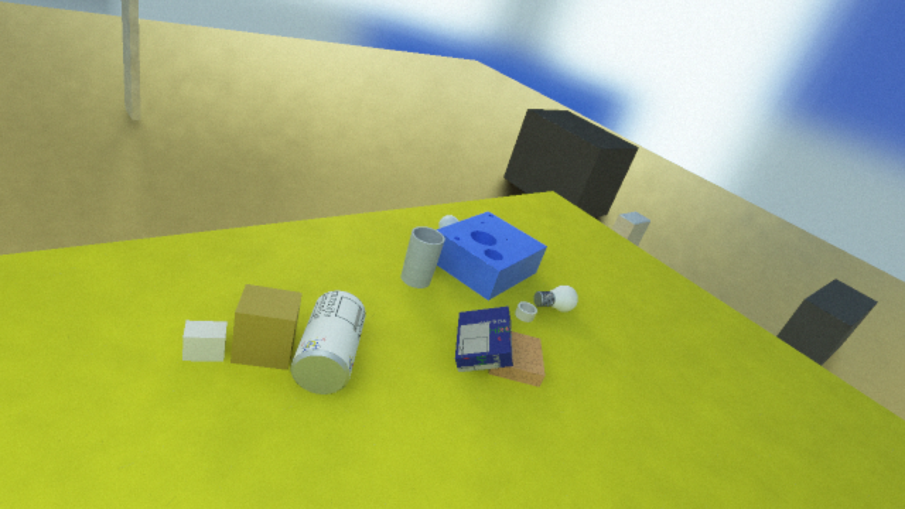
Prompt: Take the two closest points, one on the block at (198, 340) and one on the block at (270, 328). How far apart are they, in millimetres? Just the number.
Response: 8

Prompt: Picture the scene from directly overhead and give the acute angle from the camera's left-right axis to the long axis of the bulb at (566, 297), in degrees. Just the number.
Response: 22

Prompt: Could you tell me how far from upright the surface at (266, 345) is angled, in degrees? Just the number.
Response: 0

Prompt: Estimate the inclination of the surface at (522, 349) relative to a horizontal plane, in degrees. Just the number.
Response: 0

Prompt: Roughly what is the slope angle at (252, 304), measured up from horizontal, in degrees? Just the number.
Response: 0

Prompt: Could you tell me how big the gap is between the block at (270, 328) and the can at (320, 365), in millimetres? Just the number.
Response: 7

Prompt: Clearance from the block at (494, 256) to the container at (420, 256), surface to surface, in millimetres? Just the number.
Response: 40

